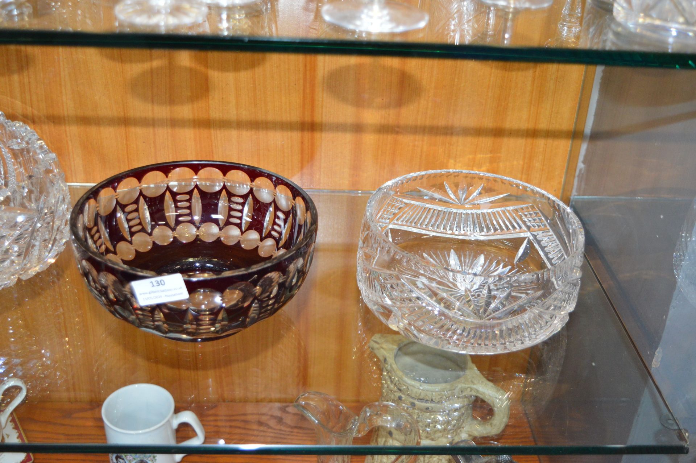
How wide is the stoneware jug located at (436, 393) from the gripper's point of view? About 14.0 cm.
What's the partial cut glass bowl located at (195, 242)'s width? Something like 23.1 cm.
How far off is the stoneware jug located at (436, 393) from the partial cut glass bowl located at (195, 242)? It's about 28.4 cm.
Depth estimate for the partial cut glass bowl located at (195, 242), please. Roughly 101.4 cm from the viewpoint.
